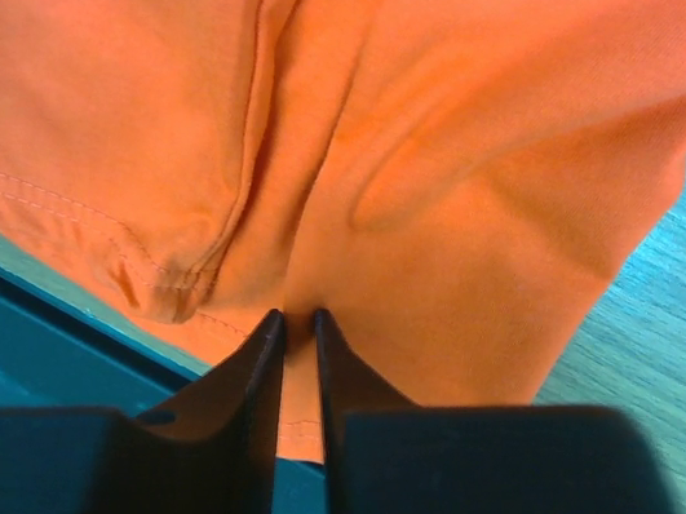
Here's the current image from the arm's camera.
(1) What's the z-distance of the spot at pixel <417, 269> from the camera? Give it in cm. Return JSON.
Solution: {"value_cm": 13.5}
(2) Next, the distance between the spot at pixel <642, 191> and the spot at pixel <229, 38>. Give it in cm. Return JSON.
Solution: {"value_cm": 9.5}
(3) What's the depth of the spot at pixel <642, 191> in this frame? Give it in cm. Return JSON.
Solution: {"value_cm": 11.2}
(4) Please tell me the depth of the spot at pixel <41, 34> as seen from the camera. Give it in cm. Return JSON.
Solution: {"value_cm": 12.4}
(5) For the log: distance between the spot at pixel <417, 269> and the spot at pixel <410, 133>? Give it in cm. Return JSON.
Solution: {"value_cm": 3.8}
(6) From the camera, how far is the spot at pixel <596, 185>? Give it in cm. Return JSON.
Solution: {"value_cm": 11.4}
